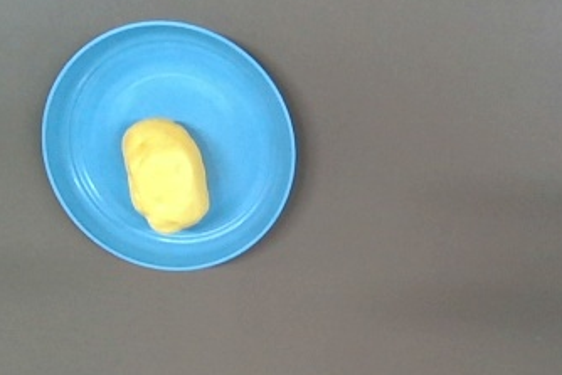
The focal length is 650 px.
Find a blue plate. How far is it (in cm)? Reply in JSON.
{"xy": [159, 69], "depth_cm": 50.9}
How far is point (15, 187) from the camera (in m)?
0.540
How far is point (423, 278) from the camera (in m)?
0.572
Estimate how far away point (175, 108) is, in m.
0.519
